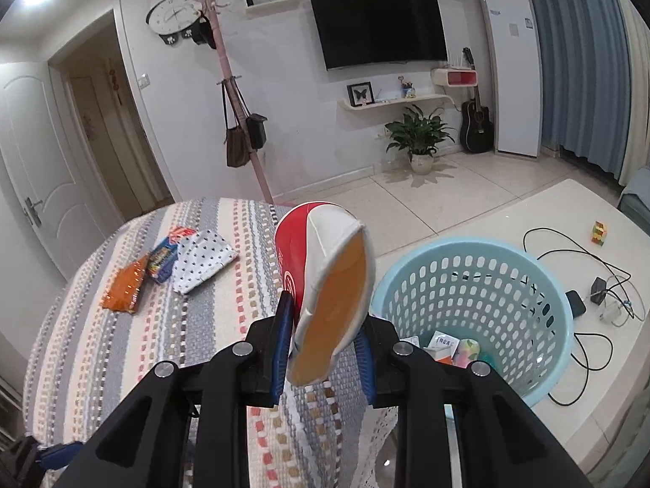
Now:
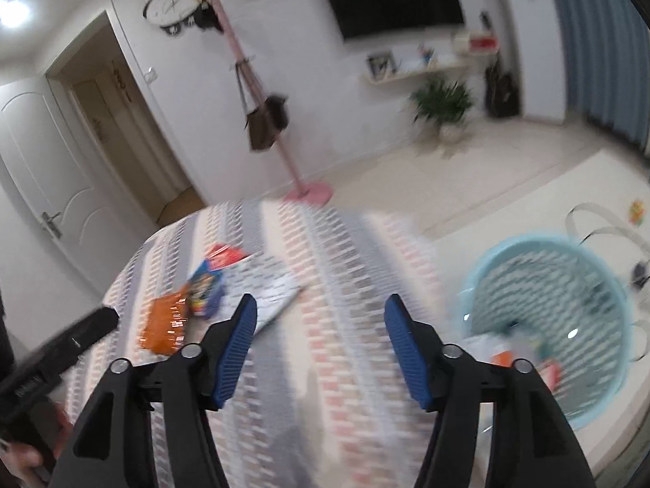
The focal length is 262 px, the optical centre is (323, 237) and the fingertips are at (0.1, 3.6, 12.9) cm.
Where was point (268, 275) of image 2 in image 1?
[213, 248]
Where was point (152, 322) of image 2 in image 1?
[115, 287]
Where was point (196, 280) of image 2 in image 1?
[156, 252]
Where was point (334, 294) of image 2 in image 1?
[262, 263]
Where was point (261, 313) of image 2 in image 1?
[202, 275]
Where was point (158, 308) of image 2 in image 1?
[122, 276]
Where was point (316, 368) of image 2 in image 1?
[235, 316]
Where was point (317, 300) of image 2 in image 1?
[246, 267]
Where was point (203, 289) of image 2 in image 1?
[160, 257]
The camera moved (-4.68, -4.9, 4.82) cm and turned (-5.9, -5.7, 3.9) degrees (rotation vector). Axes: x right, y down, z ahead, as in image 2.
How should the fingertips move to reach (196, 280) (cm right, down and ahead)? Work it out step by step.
Same point in image 1: (156, 252)
Lens distortion: large, but it has little effect on this depth
Corrected for the turn = (156, 252) rotated by (5.9, 5.7, -3.9) degrees = (191, 235)
Parallax in y = 235 - 280 = -45 px
Pixels from centre = 235 - 237 = -2 px
Depth = (focal length * move down - pixels from centre * move ahead) / parallax = (262 * (-4.9) - (-2) * 4.82) / (-45) = (-1283.8 - (-9.64)) / (-45) = -1274.16 / (-45) = 28.3 cm
Right of the camera ≈ -15.3 cm
Down from the camera ≈ 5.0 cm
Offset = (right, down, depth) - fingertips = (-15.3, 5.0, 28.3) - (0.1, 3.6, 12.9) = (-15.4, 1.4, 15.4) cm
If I closed now, would that point be between the fingertips? no
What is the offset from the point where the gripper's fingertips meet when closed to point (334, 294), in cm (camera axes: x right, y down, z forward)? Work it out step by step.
Same point in image 1: (262, 263)
Lens distortion: small
Corrected for the turn = (262, 263) rotated by (5.9, 5.7, -3.9) degrees = (290, 239)
Parallax in y = 239 - 294 = -55 px
Pixels from centre = 239 - 237 = 2 px
Depth = (focal length * move down - pixels from centre * move ahead) / parallax = (262 * (-4.9) - 2 * 4.82) / (-55) = (-1283.8 - 9.64) / (-55) = -1293.44 / (-55) = 23.5 cm
Right of the camera = (x - centre x) * depth / focal length = (334 - 323) * 23.5 / 262 = 1.0 cm
Down from the camera = (y - centre y) * depth / focal length = (294 - 237) * 23.5 / 262 = 5.1 cm
Offset = (right, down, depth) - fingertips = (1.0, 5.1, 23.5) - (0.1, 3.6, 12.9) = (0.9, 1.5, 10.6) cm
If I closed now, would that point be between the fingertips? no
